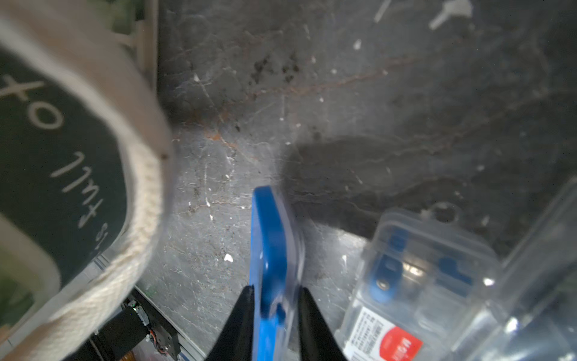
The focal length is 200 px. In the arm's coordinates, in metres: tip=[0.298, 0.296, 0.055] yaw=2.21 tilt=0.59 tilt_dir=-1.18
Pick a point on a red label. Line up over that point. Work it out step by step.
Red label: pixel (393, 340)
Spot straight below the gripper: (282, 295)
Error right in the image: about 0.049 m
Error up in the image: about -0.024 m
Image right, in the arm's axes = (cos(yaw), sin(yaw)) = (cos(2.21), sin(2.21)) = (-0.597, 0.803)
Image up, in the arm's axes = (-sin(yaw), cos(yaw)) = (-0.803, -0.597)
Move = error right * image right + error up * image up = 0.049 * (-0.597, 0.803) + (-0.024) * (-0.803, -0.597) = (-0.010, 0.054) m
New position = tip + move = (0.298, 0.296) + (-0.010, 0.054) = (0.288, 0.350) m
Distance to move = sqrt((-0.010)^2 + 0.054^2) = 0.055 m
Already lined up (within 0.02 m)? 0.055 >= 0.02, so no
